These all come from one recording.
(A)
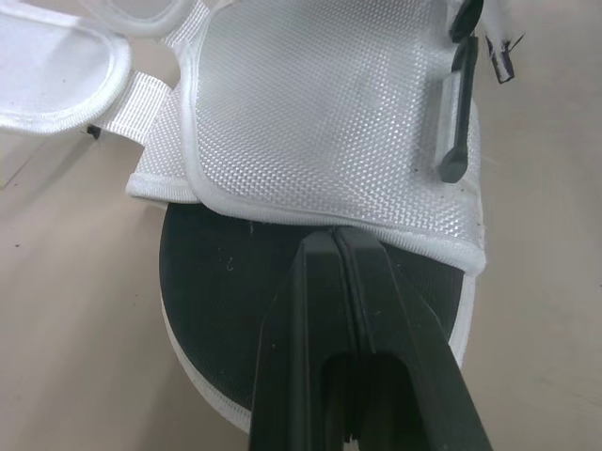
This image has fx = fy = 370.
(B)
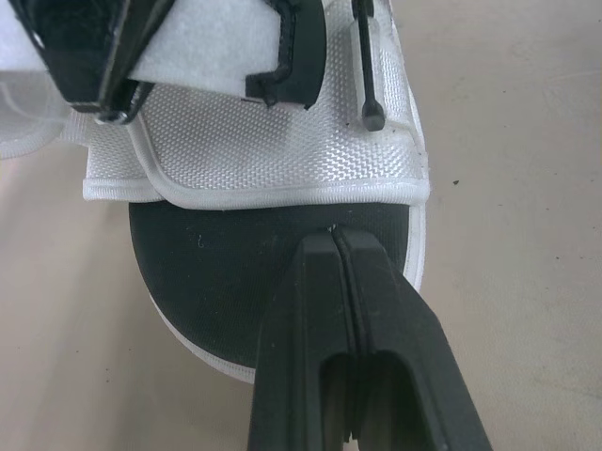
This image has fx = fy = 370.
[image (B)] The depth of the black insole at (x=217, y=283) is 10.5 centimeters.
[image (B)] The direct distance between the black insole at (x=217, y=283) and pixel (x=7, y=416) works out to 9.1 centimeters.
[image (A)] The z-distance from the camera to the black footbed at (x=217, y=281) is 10.4 centimeters.
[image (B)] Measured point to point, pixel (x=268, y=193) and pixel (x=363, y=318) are 5.3 centimeters apart.
